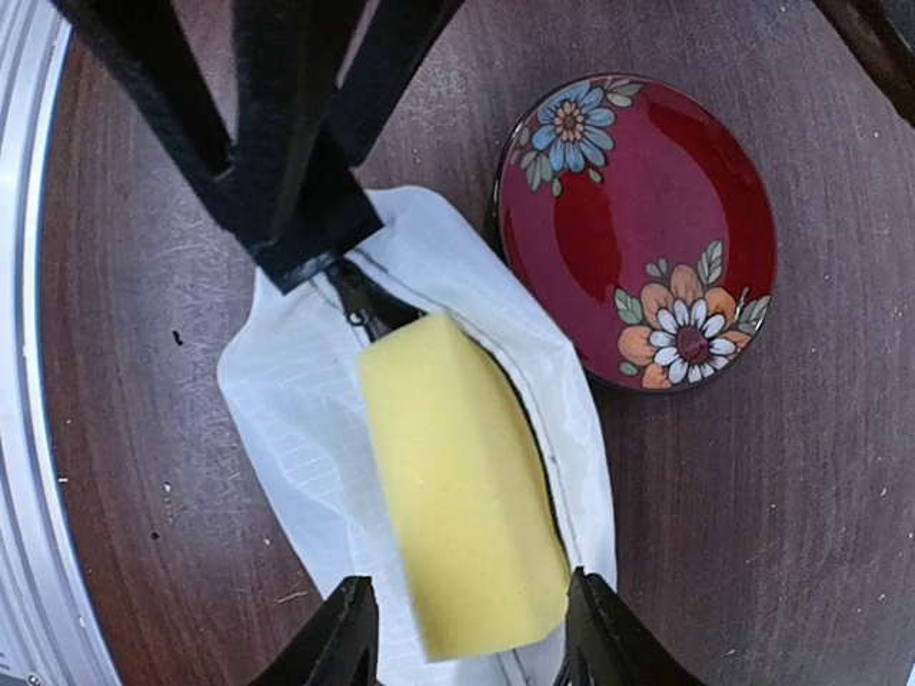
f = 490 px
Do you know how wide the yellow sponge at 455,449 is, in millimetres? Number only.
43
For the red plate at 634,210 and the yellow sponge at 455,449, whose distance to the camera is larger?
red plate
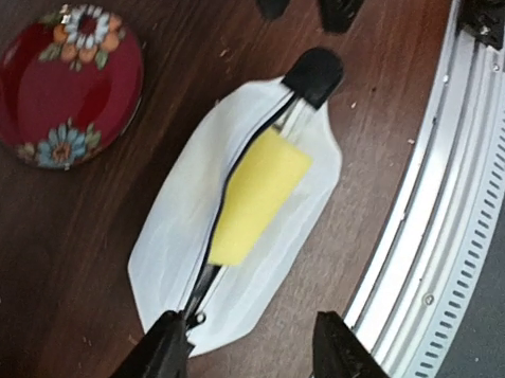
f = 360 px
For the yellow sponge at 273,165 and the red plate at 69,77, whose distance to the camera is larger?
red plate
